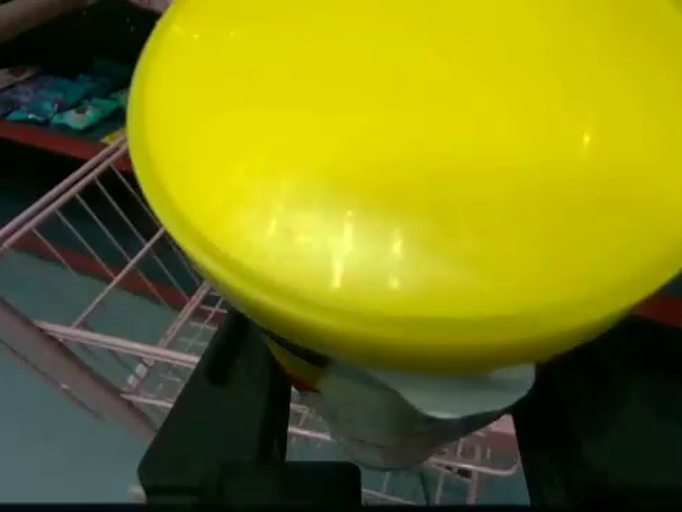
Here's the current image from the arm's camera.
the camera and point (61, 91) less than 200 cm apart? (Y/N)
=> Y
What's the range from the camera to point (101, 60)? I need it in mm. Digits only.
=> 1228
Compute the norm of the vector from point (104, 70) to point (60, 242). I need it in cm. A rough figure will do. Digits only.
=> 55
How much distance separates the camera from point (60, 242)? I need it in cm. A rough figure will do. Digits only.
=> 144
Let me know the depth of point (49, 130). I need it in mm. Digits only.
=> 1073
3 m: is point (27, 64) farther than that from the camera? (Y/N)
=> N
